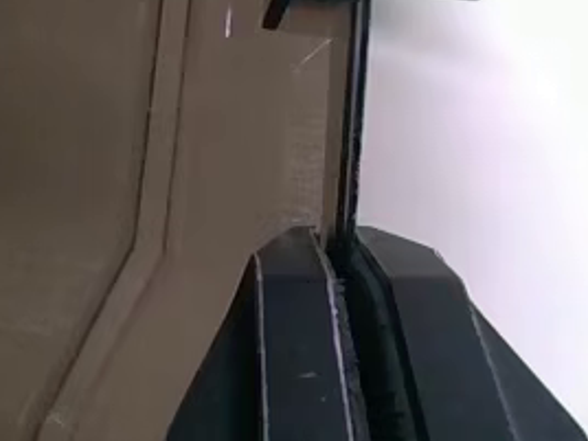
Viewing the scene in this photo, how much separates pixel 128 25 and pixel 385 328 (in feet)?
0.237

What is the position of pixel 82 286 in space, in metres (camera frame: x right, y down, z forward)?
(-0.029, 0.009, 0.117)

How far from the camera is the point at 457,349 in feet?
0.235

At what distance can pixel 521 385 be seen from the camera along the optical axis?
72 millimetres

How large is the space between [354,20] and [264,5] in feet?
0.061

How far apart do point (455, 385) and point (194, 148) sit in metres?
0.066

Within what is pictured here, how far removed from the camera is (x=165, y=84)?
124mm

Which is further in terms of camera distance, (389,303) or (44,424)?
(44,424)

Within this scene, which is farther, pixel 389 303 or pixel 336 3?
pixel 336 3

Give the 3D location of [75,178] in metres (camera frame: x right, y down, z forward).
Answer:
(-0.031, -0.006, 0.119)

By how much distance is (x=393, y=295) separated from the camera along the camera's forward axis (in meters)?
0.075

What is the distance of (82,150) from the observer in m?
0.120

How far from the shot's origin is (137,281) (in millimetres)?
119

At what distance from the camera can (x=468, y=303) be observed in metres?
0.078

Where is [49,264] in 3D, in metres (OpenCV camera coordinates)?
(-0.033, 0.006, 0.116)

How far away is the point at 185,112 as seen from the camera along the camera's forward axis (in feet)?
0.407

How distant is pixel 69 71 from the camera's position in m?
0.122

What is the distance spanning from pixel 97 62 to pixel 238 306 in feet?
0.199

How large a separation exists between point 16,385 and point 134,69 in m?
0.047

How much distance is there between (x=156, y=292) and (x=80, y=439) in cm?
2.2
